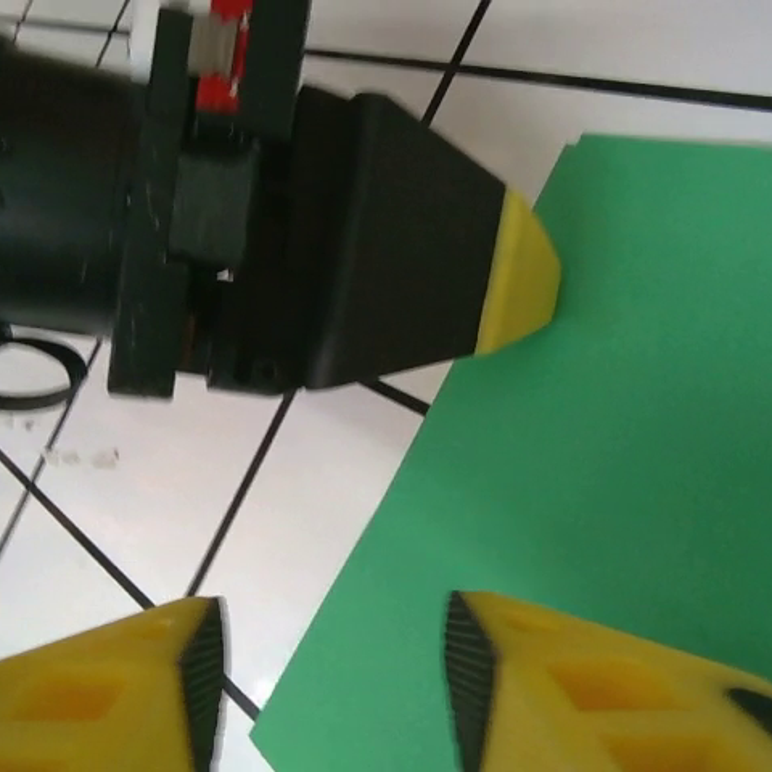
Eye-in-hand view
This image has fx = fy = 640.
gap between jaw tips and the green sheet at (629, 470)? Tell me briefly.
Distance from the fingertips to the green sheet at (629, 470): 88mm.

